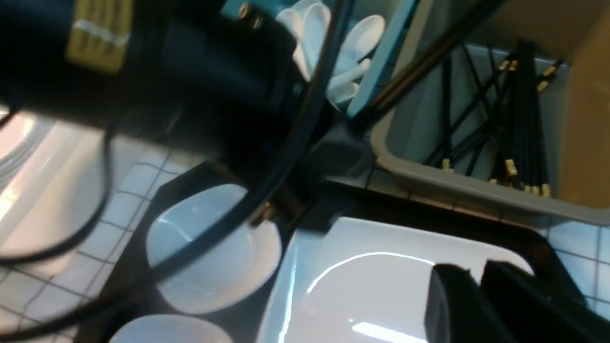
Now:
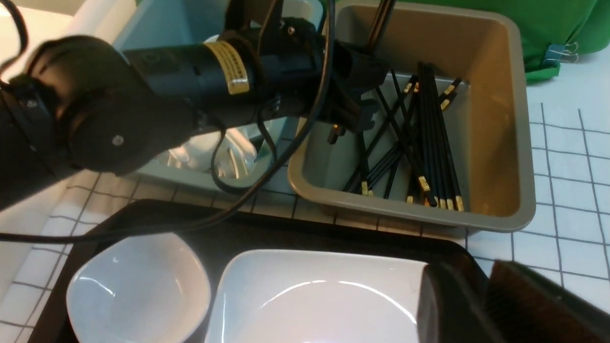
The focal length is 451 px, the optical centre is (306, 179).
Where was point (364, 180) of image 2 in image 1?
[446, 158]
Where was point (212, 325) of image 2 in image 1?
[279, 282]
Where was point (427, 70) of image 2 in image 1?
[527, 49]
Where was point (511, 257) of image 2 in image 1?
[595, 253]
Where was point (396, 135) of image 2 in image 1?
[485, 113]
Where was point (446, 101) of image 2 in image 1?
[544, 83]
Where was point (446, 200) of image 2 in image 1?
[532, 187]
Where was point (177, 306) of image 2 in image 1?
[247, 260]
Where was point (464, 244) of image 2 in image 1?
[545, 235]
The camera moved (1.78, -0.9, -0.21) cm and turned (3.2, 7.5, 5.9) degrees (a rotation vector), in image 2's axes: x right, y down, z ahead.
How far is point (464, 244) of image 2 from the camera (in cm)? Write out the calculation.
Match in image 1: (545, 235)
Lens distortion: small
With the camera's turn undone = (545, 235) rotated by (-3.2, -7.5, -5.9) degrees = (481, 236)
Parallax in x = 481 - 464 = 17 px
Pixels from centre = 481 - 306 = 175 px
Depth = (focal length * move right - pixels from centre * move ahead) / parallax = (451 * 1.78 - 175 * (-0.21)) / 17 = (802.78 - (-36.75)) / 17 = 839.53 / 17 = 49.4 cm
